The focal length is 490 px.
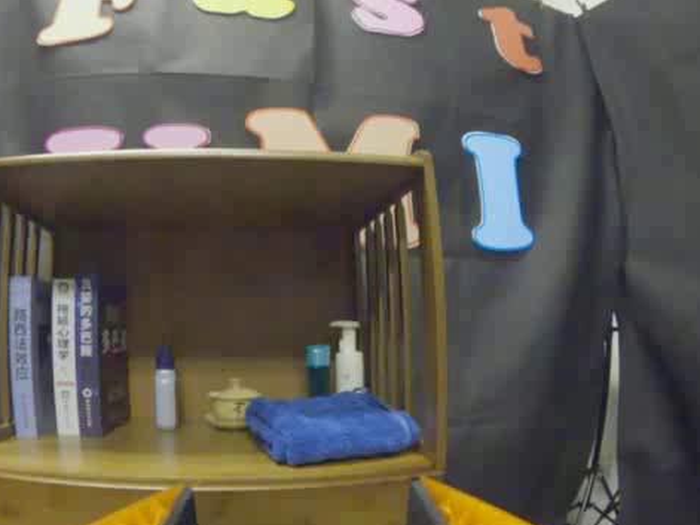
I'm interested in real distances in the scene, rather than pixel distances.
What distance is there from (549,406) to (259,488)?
0.802 m

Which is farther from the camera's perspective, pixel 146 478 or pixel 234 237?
pixel 234 237

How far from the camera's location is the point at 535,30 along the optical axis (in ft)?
3.987

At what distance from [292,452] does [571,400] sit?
82.2 cm

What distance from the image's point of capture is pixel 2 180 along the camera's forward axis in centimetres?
47.7

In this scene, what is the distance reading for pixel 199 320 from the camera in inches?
30.83

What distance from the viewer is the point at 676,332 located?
0.927m

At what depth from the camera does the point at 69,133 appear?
0.803m

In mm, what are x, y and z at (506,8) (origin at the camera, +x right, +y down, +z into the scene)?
(477, -870, 1205)

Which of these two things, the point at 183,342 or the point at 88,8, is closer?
the point at 183,342

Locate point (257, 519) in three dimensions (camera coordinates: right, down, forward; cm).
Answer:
(-8.7, 29.0, 41.1)

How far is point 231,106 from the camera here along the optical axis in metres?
0.900

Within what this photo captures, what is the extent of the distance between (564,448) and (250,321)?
822 millimetres

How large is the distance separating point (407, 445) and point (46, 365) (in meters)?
0.500

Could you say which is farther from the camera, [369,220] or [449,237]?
[449,237]

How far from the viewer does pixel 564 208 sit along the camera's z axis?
106.6cm

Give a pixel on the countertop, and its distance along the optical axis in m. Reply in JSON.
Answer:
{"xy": [198, 461], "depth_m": 0.480}

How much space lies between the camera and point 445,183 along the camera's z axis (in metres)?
1.000
